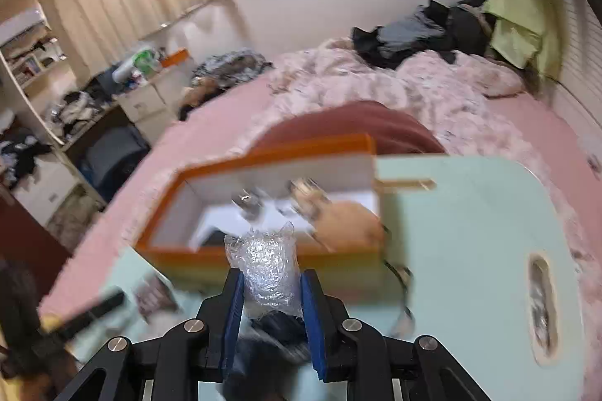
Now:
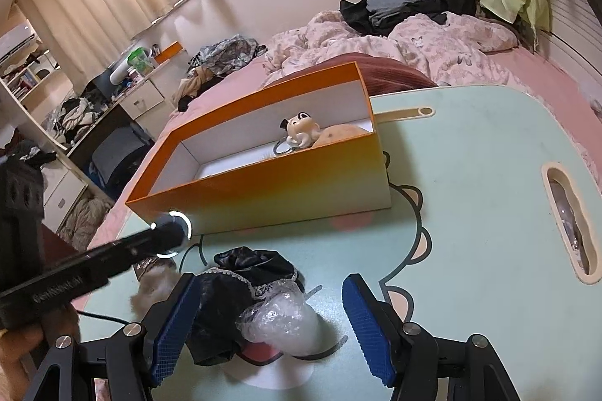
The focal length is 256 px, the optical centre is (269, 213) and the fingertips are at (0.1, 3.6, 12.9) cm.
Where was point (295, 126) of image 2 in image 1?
[303, 196]
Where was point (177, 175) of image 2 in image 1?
[181, 218]
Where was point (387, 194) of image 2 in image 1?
[381, 278]
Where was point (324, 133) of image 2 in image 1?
[329, 209]
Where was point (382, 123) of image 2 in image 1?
[385, 194]
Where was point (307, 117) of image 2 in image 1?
[314, 186]
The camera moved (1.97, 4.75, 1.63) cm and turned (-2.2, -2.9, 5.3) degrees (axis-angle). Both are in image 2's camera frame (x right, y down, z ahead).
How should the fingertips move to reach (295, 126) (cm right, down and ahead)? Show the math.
In image 1: (303, 196)
Lens distortion: too large to triangulate
Depth: about 22.5 cm
Right of the camera: about 2.5 cm
Down from the camera: about -8.0 cm
From the fingertips = (right, down, depth) - fingertips = (2.5, -8.0, 22.5) - (0.1, 3.6, 12.9) = (2.4, -11.6, 9.6) cm
If I closed now, would that point be between the fingertips? no
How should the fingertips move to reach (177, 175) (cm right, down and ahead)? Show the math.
In image 1: (181, 218)
Lens distortion: small
Corrected for the turn = (181, 218) rotated by (2.2, 2.9, -5.3) degrees = (196, 216)
Parallax in y = 216 - 175 = 41 px
Pixels from centre = 216 - 213 = 3 px
Depth = (focal length * move down - pixels from centre * move ahead) / parallax = (256 * 4.75 - 3 * 1.63) / 41 = (1216 - 4.89) / 41 = 1211.11 / 41 = 29.5 cm
Right of the camera: about -11.2 cm
Down from the camera: about -4.6 cm
From the fingertips = (right, down, depth) - fingertips = (-11.2, -4.6, 29.5) - (0.1, 3.6, 12.9) = (-11.3, -8.2, 16.6) cm
If I closed now, would that point be between the fingertips? no
